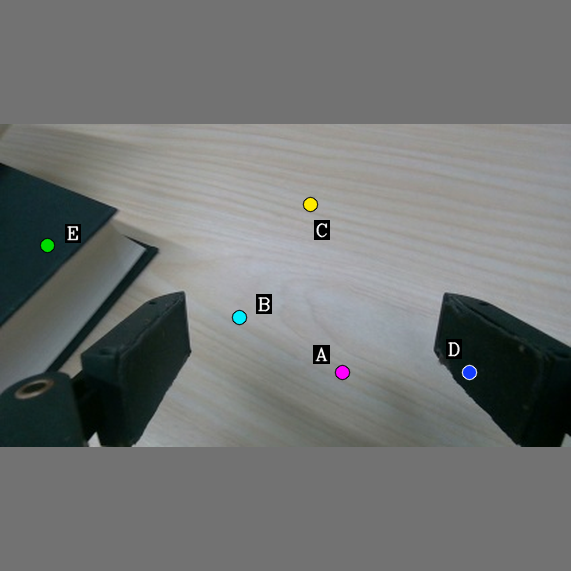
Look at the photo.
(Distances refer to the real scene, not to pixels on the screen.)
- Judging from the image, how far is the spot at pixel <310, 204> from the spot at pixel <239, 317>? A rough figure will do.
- 8 cm
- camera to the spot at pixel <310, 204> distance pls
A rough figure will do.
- 17 cm
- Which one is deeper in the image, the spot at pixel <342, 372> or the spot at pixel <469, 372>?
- the spot at pixel <342, 372>
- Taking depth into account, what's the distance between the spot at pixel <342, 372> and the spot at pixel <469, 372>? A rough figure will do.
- 5 cm
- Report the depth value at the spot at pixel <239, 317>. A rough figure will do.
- 14 cm
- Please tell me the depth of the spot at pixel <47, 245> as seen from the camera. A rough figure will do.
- 12 cm
